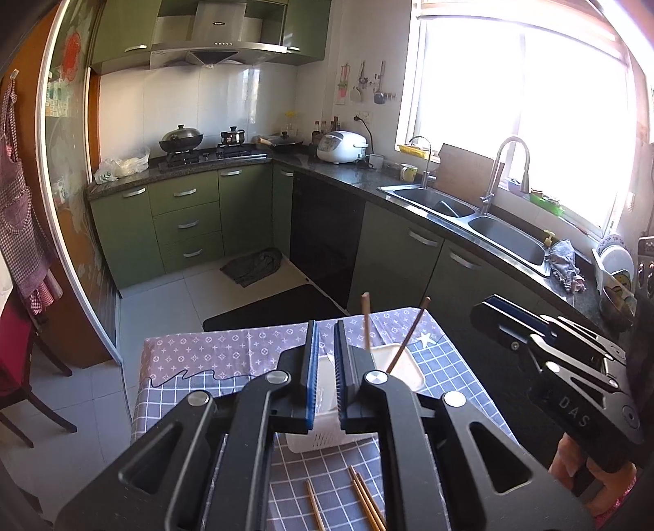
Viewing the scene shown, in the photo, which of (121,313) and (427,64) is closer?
(427,64)

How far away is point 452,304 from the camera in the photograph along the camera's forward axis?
0.849 meters

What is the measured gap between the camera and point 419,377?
0.226 m

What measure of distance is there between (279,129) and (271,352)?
2.143m

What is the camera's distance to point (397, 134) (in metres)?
1.415

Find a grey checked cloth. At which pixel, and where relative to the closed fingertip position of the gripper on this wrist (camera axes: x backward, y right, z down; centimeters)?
(231, 382), offset (-22.7, -15.1, 15.1)

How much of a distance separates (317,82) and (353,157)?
874 mm

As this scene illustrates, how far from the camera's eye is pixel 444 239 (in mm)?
815

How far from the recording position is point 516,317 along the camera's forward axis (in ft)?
0.422

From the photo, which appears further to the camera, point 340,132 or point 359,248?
point 340,132

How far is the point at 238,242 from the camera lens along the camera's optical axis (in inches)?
70.73

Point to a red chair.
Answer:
[24, 367]

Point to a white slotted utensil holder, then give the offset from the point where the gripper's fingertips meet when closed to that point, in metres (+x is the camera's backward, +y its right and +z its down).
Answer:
(398, 365), offset (-0.125, 0.082, 0.074)

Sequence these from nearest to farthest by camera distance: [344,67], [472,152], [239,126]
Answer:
[472,152] < [344,67] < [239,126]

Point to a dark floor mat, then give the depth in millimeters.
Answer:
(269, 310), 1504 millimeters

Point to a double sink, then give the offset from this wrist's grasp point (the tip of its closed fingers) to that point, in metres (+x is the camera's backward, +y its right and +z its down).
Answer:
[469, 216], offset (-0.815, 0.629, -0.258)

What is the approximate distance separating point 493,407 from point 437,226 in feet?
2.098

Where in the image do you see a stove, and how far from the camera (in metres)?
(213, 155), 1.513 metres

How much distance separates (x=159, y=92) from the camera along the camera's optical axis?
121.8 centimetres

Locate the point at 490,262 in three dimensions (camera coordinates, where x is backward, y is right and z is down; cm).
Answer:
(-68.3, 53.3, -1.7)

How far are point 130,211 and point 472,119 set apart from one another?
2080 mm

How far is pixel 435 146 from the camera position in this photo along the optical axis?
1319 mm

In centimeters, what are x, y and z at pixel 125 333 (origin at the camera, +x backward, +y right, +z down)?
(-113.4, -121.4, 40.2)
